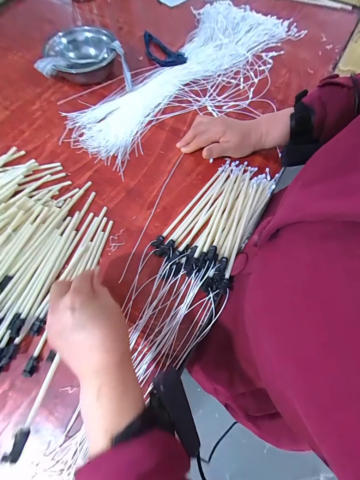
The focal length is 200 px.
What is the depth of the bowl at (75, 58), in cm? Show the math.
Opposite edges: (34, 64), (113, 64)
True size ≈ 18.8 cm
Apparent size = 113 - 34 = 79 px
Distance = focal length × true size / apparent size = 200 × 18.8 / 79 = 47.6 cm
